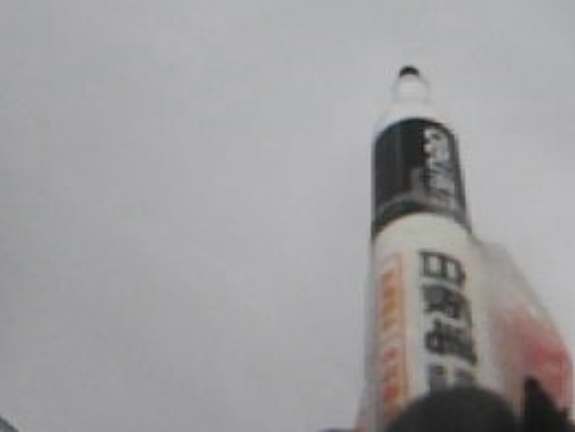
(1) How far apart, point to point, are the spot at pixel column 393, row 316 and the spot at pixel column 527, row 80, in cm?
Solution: Somewhere around 17.7 centimeters.
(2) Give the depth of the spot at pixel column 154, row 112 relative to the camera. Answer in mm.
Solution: Around 394 millimeters.
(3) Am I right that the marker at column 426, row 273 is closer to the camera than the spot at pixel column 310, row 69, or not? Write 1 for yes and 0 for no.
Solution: 1
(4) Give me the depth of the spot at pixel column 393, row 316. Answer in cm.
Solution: It's roughly 13.3 centimeters from the lens.
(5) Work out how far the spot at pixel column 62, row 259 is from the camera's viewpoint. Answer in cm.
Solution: 45.5 centimeters from the camera.
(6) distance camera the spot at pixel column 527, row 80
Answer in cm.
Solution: 29.4 centimeters, roughly.
